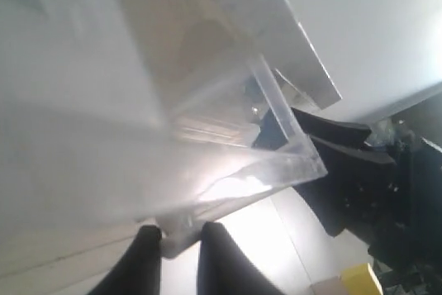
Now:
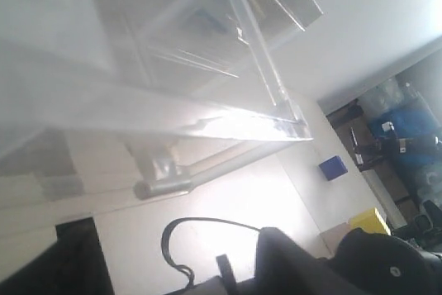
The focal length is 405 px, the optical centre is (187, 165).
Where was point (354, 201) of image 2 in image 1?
[344, 243]
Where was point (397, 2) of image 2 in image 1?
[402, 50]
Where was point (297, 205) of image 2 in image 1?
[289, 254]
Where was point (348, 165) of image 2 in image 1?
hidden
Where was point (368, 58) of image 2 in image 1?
[368, 99]
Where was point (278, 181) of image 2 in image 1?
[272, 228]
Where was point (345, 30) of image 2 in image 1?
[348, 74]
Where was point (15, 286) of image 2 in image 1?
on the gripper
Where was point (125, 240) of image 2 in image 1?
out of view
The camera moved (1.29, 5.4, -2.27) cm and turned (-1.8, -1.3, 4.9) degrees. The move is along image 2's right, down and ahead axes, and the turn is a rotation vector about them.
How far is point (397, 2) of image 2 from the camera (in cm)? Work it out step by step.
Match in image 1: (402, 50)
Lens distortion: small
Corrected for the turn = (402, 50) rotated by (1.8, 1.3, -4.9) degrees = (405, 16)
Shift in y = 16 - 2 = 14 px
Pixels from centre = 16 - 165 = -149 px
Depth = (focal length * move down - pixels from centre * move ahead) / shift = (405 * 5.4 - (-149) * (-2.27)) / 14 = (2187 - 338.23) / 14 = 1848.77 / 14 = 132.1 cm
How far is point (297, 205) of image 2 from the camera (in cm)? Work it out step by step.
Match in image 1: (289, 254)
Lens distortion: small
Corrected for the turn = (289, 254) rotated by (1.8, 1.3, -4.9) degrees = (305, 232)
Shift in y = 232 - 205 = 27 px
Pixels from centre = 232 - 165 = 67 px
Depth = (focal length * move down - pixels from centre * move ahead) / shift = (405 * 5.4 - 67 * (-2.27)) / 27 = (2187 - (-152.09)) / 27 = 2339.09 / 27 = 86.6 cm
